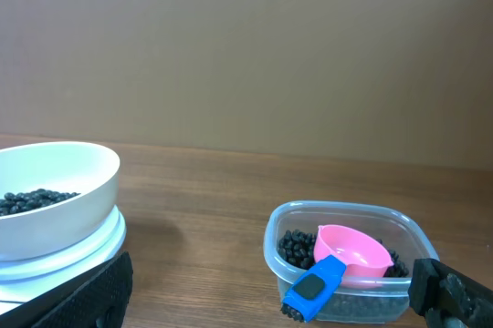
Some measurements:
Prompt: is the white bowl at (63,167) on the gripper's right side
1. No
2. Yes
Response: 1

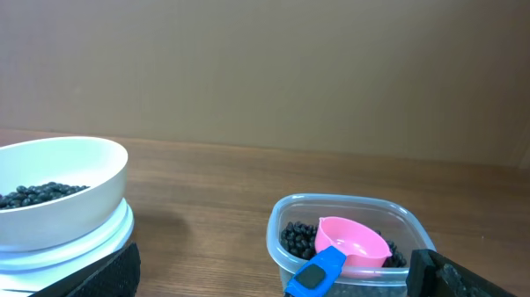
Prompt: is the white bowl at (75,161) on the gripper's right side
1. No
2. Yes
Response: 1

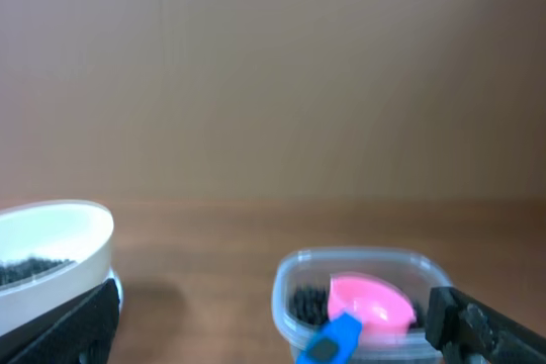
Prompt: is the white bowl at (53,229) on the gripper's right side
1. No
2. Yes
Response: 1

